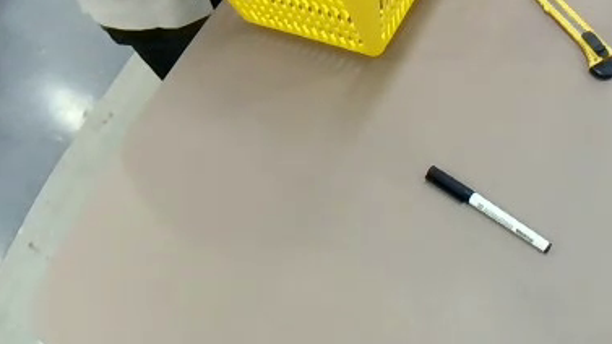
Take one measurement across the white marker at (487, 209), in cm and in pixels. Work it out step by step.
Actual span ≈ 13.7 cm
Edge pixels: (427, 170), (549, 249)
Span in pixels = √((549 − 427)² + (249 − 170)²) = 145 px
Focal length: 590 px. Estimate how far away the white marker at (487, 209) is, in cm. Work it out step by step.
Depth = focal length × actual span / span in pixels = 590 × 13.7 / 145 = 55.7 cm
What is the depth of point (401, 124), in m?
0.598
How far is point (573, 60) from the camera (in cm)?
59.8
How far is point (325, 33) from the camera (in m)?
0.604
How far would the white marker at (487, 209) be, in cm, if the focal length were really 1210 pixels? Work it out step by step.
Depth = focal length × actual span / span in pixels = 1210 × 13.7 / 145 = 114.3 cm
